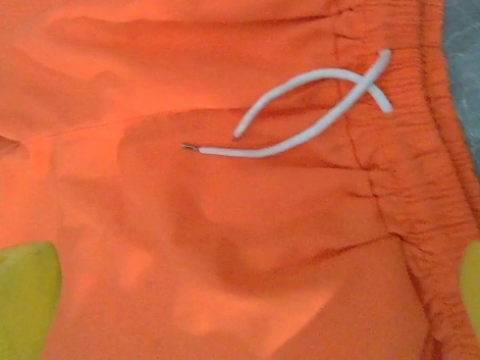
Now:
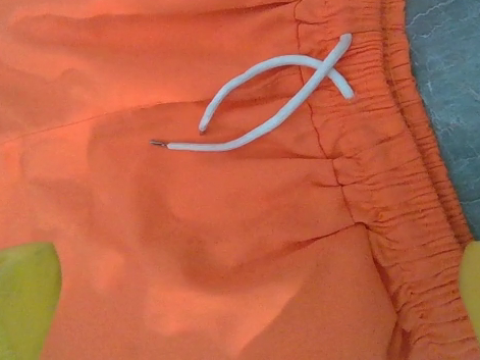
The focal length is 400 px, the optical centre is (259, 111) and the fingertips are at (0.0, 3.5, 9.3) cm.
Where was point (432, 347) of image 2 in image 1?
[463, 357]
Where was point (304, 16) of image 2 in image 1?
[343, 31]
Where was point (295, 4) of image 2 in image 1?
[334, 18]
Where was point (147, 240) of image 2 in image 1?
[177, 241]
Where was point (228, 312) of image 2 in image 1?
[260, 315]
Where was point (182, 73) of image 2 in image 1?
[219, 81]
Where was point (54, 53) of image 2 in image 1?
[89, 55]
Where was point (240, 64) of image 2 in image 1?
[278, 75]
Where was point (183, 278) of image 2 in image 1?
[214, 280]
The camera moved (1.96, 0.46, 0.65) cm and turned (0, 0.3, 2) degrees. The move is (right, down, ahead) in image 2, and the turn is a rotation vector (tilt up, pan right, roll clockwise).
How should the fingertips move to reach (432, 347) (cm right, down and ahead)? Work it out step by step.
In image 1: (463, 357)
Lens distortion: small
Without the rotation = (463, 357) rotated by (0, -0.3, -2) degrees = (469, 349)
Parallax in x = 469 - 432 = 37 px
Pixels from centre = 469 - 259 = 210 px
Depth = (focal length × move right - pixels from centre × move ahead) / parallax = (400 × 1.96 - 210 × 0.65) / 37 = (784 - 136.5) / 37 = 647.5 / 37 = 17.5 cm
Right of the camera ≈ 7.7 cm
Down from the camera ≈ 10.4 cm
From the fingertips = (right, down, depth) - fingertips = (7.7, 10.4, 17.5) - (0.0, 3.5, 9.3) = (7.7, 6.9, 8.2) cm
Would closing now pinch that exact spot? no
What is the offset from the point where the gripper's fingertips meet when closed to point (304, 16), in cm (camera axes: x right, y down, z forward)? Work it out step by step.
In image 1: (343, 31)
Lens distortion: small
Without the rotation = (343, 31) rotated by (0, -0.3, -2) degrees = (338, 28)
Parallax in x = 338 - 304 = 34 px
Pixels from centre = 338 - 259 = 79 px
Depth = (focal length × move right - pixels from centre × move ahead) / parallax = (400 × 1.96 - 79 × 0.65) / 34 = (784 - 51.35) / 34 = 732.65 / 34 = 21.5 cm
Right of the camera = (x - centre x) × depth / focal length = (304 - 259) × 21.5 / 400 = 2.4 cm
Down from the camera = (y - centre y) × depth / focal length = (16 - 111) × 21.5 / 400 = -5.1 cm
From the fingertips = (right, down, depth) - fingertips = (2.4, -5.1, 21.5) - (0.0, 3.5, 9.3) = (2.4, -8.6, 12.2) cm
Would closing now pinch that exact spot? no
